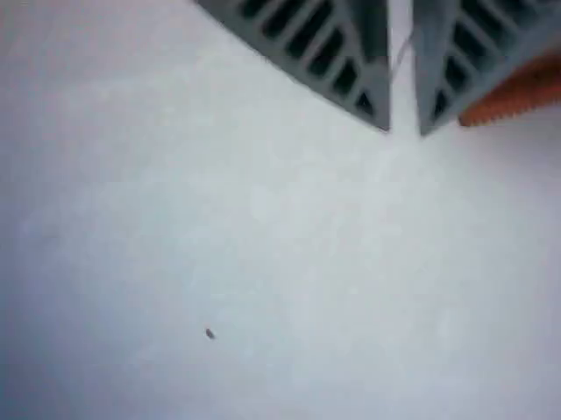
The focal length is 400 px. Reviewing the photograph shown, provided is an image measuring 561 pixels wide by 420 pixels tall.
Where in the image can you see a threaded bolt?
[513, 97]

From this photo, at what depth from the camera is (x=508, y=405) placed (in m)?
0.157
